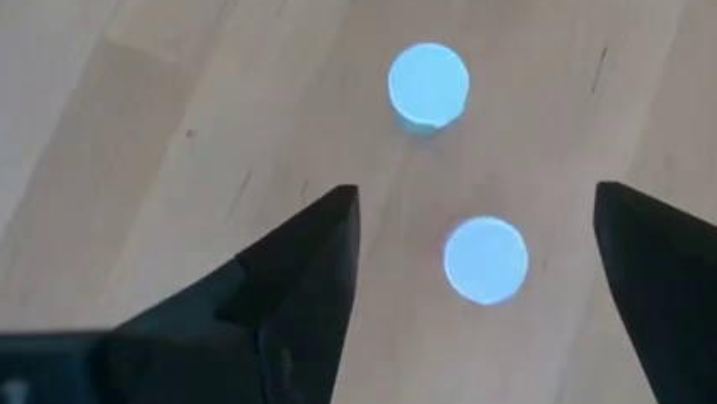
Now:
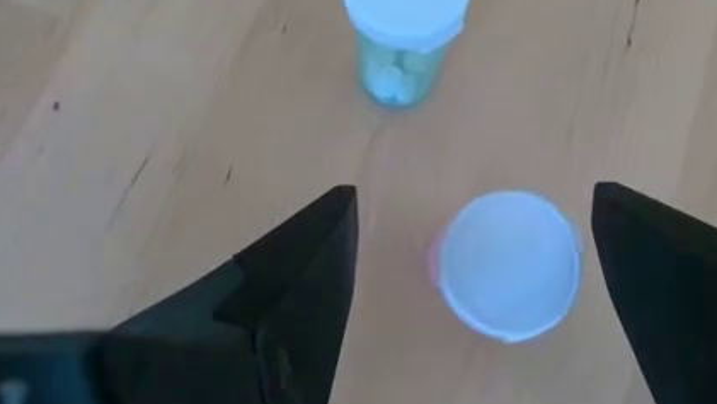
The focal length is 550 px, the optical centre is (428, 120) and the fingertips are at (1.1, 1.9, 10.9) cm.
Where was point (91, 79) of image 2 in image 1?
[211, 114]
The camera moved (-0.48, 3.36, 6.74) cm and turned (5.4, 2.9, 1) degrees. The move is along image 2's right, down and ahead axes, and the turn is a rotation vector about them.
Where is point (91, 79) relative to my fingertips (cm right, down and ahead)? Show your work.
Same point in image 1: (211, 114)
Lens distortion: small
Without the rotation = (211, 114) rotated by (-5.4, -2.9, -1) degrees = (178, 171)
Parallax in y = 171 - 79 = 92 px
Pixels from centre = 171 - 120 = 51 px
Depth = (focal length · move down - pixels from centre · move ahead) / parallax = (550 · 3.36 - 51 · 6.74) / 92 = (1848 - 343.74) / 92 = 1504.26 / 92 = 16.4 cm
Right of the camera ≈ -10.2 cm
Down from the camera ≈ -1.2 cm
From the fingertips = (right, down, depth) - fingertips = (-10.2, -1.2, 16.4) - (1.1, 1.9, 10.9) = (-11.3, -3.1, 5.5) cm
Would the fingertips close on that exact spot? no
